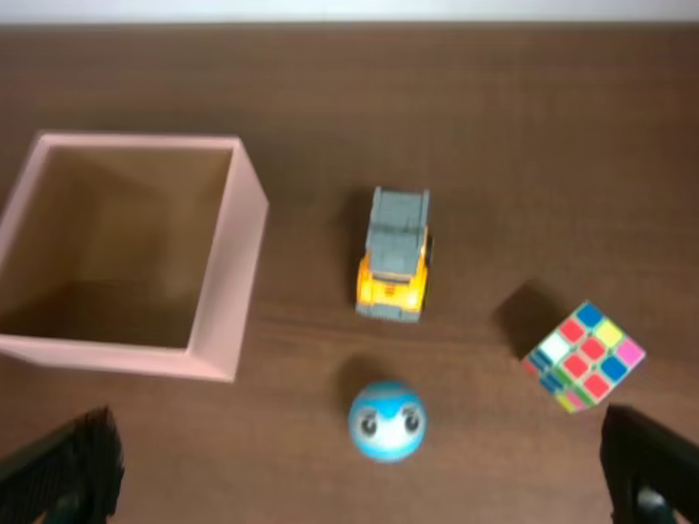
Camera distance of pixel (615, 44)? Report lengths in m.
0.554 m
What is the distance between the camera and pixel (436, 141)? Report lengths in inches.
20.2 in
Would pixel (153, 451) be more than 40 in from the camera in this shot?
no
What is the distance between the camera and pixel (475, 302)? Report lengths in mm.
434 mm
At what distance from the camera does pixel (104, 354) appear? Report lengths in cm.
35.7 cm
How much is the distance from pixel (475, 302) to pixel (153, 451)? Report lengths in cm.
31.0 cm
